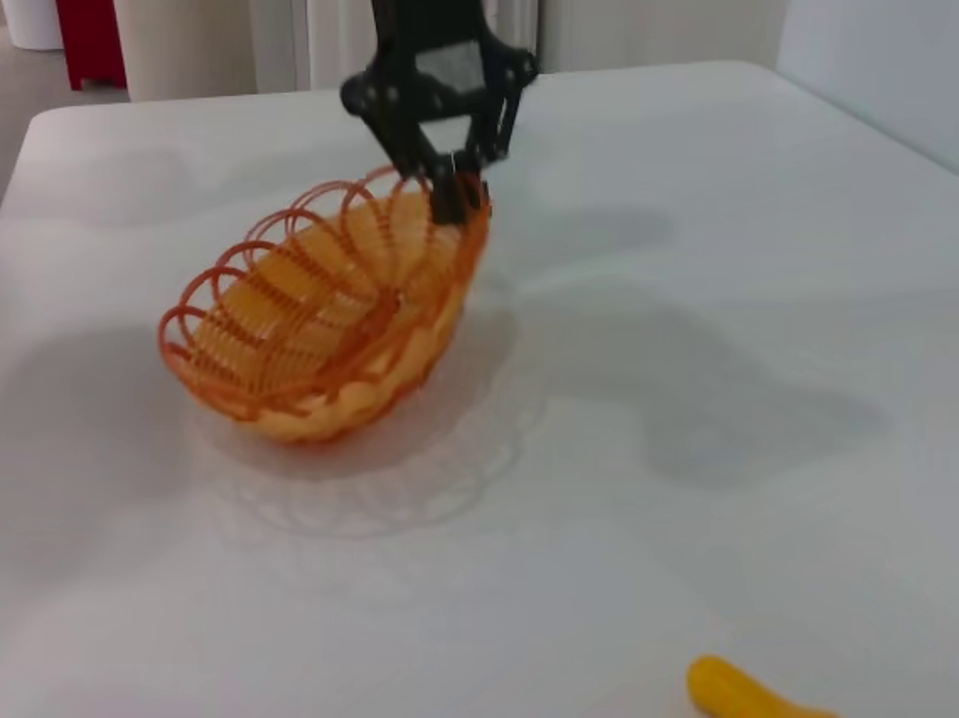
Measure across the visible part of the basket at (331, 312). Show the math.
Actual span ≈ 14.3 cm
Edges: (218, 409), (479, 183)
Span in the image = √((479 − 218)² + (409 − 183)²) = 345 px
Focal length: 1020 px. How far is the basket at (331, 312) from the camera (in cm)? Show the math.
Distance from the camera = focal length × actual span ÷ span in the image = 1020 × 14.3 ÷ 345 = 42.3 cm
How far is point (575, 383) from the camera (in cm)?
43.4
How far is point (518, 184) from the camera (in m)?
0.632
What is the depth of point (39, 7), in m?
2.823
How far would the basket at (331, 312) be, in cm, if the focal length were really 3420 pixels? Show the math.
Distance from the camera = focal length × actual span ÷ span in the image = 3420 × 14.3 ÷ 345 = 141.8 cm
